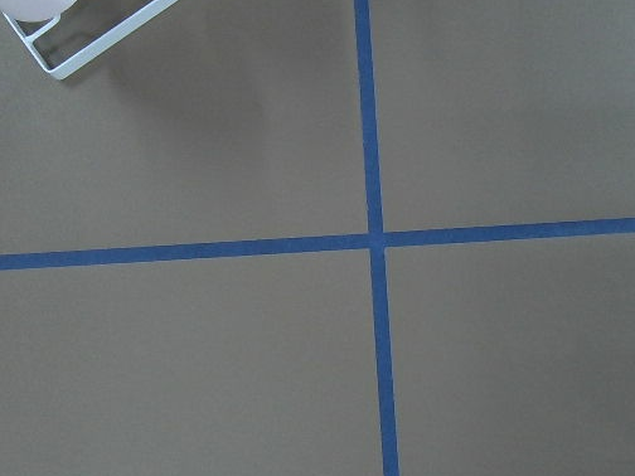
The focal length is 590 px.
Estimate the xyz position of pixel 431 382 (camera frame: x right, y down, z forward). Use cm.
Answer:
(7.4, 9.4, 37.8)

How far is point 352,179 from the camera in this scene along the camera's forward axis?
38.9 cm

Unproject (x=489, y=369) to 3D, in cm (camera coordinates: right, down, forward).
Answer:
(11.2, 8.6, 37.7)

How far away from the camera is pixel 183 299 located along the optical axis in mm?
387

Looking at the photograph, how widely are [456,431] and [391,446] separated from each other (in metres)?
0.04

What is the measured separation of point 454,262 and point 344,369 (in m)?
0.10

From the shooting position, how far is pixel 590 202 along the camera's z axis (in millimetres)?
381

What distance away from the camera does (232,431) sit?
0.38 m

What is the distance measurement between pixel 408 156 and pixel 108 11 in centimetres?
22.2

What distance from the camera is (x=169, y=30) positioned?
15.76 inches

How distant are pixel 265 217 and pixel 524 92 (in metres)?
0.19

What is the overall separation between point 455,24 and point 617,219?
0.555 ft

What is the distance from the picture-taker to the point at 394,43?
394mm

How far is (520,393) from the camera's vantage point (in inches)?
14.75

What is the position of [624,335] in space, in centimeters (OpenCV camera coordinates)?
(20.1, 6.4, 37.5)

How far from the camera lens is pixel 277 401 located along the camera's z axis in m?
0.38

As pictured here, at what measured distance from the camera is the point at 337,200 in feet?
1.27

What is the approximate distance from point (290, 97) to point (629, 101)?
226mm
